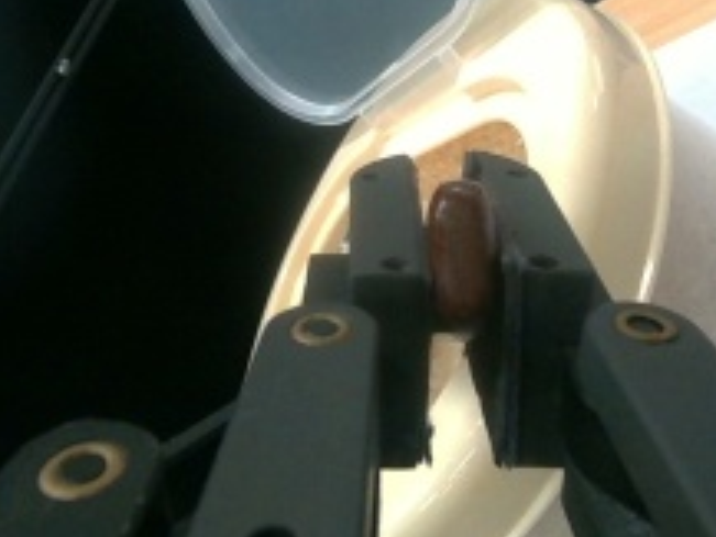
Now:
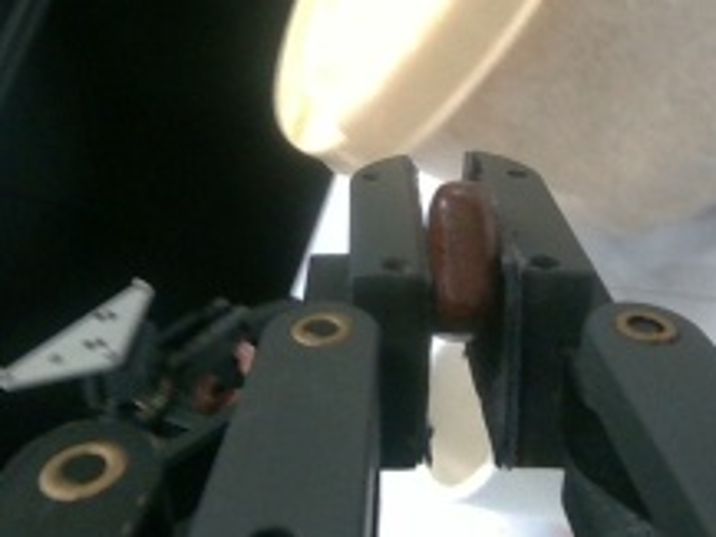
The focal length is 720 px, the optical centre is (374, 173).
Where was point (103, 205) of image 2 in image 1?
[54, 400]
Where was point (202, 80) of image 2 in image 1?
[167, 262]
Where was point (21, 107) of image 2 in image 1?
out of view
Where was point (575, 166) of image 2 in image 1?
out of view
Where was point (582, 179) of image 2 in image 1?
out of view
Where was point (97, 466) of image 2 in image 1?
on the gripper
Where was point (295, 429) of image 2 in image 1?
on the gripper
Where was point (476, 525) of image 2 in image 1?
out of view
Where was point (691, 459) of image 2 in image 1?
on the gripper
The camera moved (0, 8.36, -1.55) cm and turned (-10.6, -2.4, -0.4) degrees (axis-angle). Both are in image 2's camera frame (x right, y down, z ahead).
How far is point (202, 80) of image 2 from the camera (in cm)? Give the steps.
Match in image 1: (167, 262)
Lens distortion: small
Corrected for the turn = (167, 262) rotated by (10.6, 2.4, 0.4) degrees = (200, 127)
Shift in y = 127 - 80 = 47 px
Pixels from centre = 127 - 173 = -46 px
Depth = (focal length * move down - pixels from centre * move ahead) / shift = (720 * 8.36 - (-46) * (-1.55)) / 47 = (6019.2 - 71.3) / 47 = 5947.9 / 47 = 126.6 cm
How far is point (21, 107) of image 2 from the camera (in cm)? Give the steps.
Match in image 1: out of view, so can't triangulate
Depth by eye ≈ 112.8 cm
